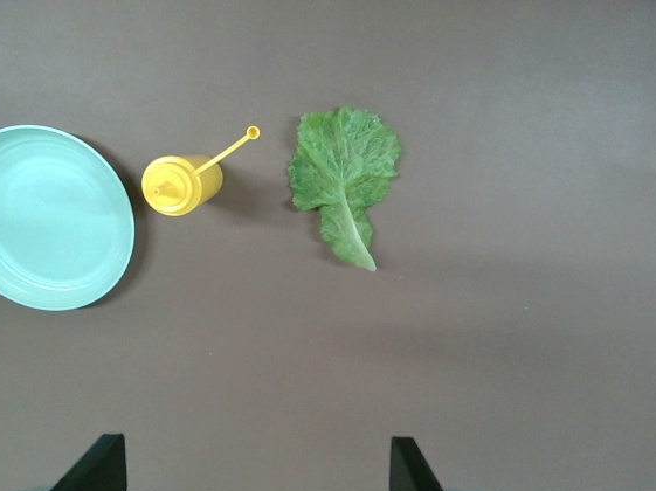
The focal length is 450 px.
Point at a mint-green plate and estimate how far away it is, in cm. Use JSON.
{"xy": [41, 219], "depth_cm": 49.6}
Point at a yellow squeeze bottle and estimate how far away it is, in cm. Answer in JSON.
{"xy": [181, 185], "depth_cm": 34.6}
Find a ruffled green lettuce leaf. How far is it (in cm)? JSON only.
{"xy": [344, 175], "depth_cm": 46.9}
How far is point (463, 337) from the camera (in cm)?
53.3
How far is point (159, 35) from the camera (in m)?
0.453
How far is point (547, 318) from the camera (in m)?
0.526
